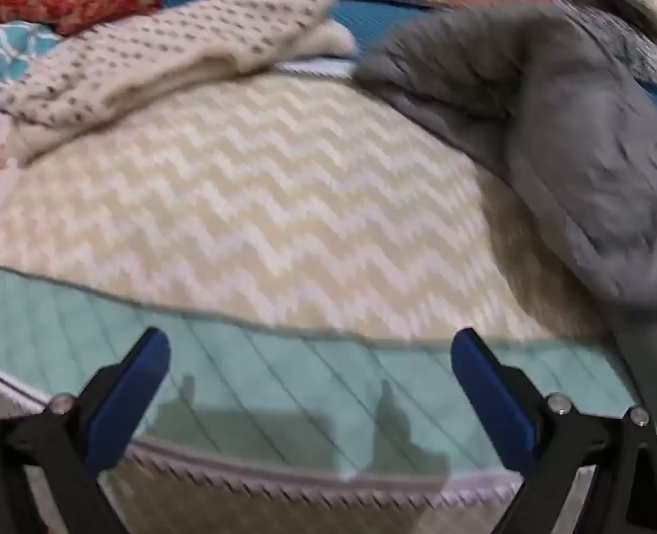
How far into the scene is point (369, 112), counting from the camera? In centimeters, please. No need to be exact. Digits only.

27

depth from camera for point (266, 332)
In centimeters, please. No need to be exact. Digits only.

17

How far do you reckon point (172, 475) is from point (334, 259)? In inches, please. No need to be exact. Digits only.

6

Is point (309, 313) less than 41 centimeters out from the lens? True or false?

true

